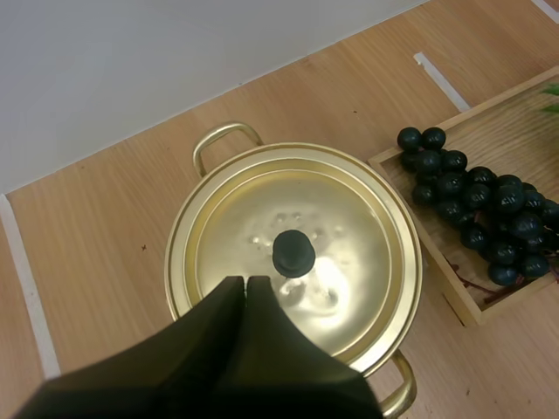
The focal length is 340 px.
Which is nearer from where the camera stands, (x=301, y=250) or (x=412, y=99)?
(x=301, y=250)

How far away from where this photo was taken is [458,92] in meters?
0.35

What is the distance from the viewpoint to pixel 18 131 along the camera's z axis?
10.95 inches

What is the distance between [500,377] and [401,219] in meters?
0.16

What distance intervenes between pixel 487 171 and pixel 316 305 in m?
0.18

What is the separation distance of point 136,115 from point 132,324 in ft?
0.64

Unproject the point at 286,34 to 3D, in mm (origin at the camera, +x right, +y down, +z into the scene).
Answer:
(1, -172, 334)

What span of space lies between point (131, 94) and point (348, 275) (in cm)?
24.5

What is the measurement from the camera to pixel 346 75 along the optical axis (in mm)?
363

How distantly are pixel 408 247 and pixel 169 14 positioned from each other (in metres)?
0.25

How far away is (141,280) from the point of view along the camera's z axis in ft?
0.98

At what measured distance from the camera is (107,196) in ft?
1.07

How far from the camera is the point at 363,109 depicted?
349 mm

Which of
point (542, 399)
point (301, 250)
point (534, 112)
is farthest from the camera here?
point (534, 112)

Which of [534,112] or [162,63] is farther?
[534,112]

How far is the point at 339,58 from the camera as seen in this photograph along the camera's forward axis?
371 mm

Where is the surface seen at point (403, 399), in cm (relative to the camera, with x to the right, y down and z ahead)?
(6.3, 10.3, 18.2)

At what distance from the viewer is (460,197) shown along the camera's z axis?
268 millimetres

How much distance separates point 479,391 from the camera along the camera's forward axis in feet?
0.86

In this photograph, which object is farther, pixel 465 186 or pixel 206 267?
pixel 465 186

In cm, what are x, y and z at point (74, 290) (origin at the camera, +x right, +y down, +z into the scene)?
(-18.7, 7.3, 29.8)

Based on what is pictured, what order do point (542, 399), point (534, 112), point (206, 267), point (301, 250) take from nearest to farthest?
point (301, 250), point (206, 267), point (542, 399), point (534, 112)

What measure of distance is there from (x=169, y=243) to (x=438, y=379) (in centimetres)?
23.2
